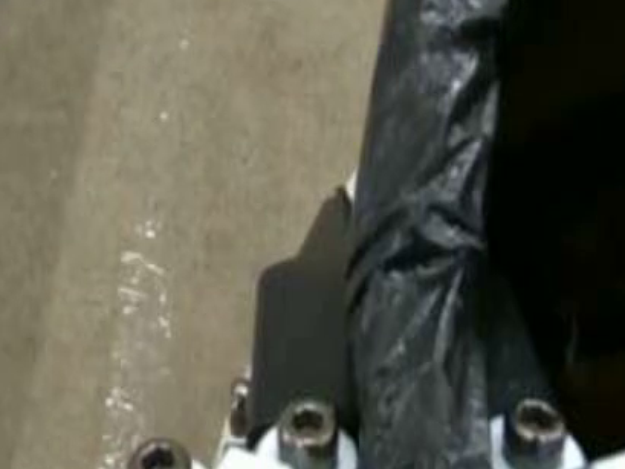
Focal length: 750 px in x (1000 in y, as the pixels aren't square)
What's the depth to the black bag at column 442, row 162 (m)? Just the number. 0.108
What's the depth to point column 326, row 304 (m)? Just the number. 0.112
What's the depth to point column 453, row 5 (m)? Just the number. 0.118
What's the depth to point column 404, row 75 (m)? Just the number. 0.115
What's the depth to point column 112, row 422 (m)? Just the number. 0.589
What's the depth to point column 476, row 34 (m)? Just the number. 0.116
